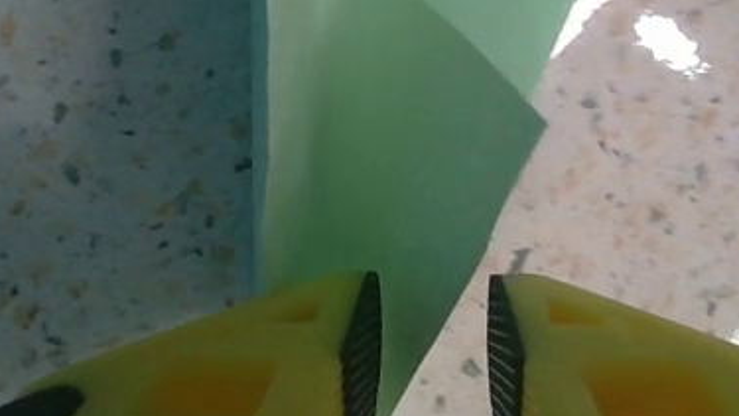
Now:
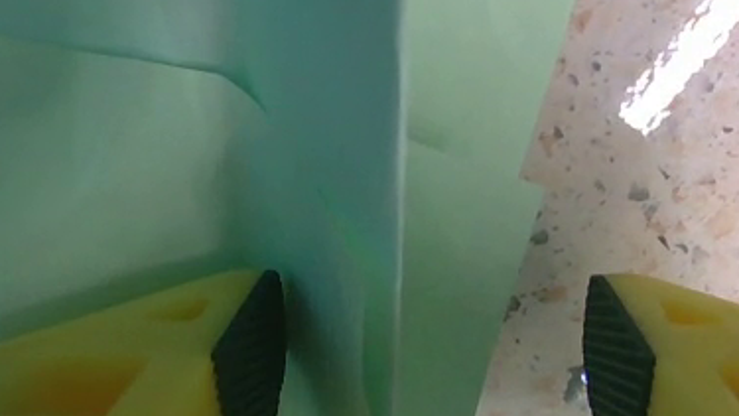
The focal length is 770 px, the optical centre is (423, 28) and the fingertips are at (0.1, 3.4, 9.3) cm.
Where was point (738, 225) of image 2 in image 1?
[659, 138]
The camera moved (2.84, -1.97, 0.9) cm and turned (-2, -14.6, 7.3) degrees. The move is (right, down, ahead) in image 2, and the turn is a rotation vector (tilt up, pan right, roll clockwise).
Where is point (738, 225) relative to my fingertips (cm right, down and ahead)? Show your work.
Match in image 1: (659, 138)
Lens distortion: small
Corrected for the turn = (659, 138) rotated by (2, 14.6, -7.3) degrees = (908, 75)
Disparity in x = 908 - 738 = 170 px
Pixels from centre = 908 - 423 = 485 px
Depth = (focal length * move right - pixels from centre * move ahead) / disparity = (770 * 2.84 - 485 * 0.9) / 170 = (2186.8 - 436.5) / 170 = 1750.3 / 170 = 10.3 cm
Right of the camera = (x - centre x) * depth / focal length = (738 - 423) * 10.3 / 770 = 4.2 cm
Down from the camera = (y - centre y) * depth / focal length = (225 - 28) * 10.3 / 770 = 2.6 cm
Offset = (right, down, depth) - fingertips = (4.2, 2.6, 10.3) - (0.1, 3.4, 9.3) = (4.1, -0.8, 1.0) cm
Would closing now pinch that exact spot? maybe
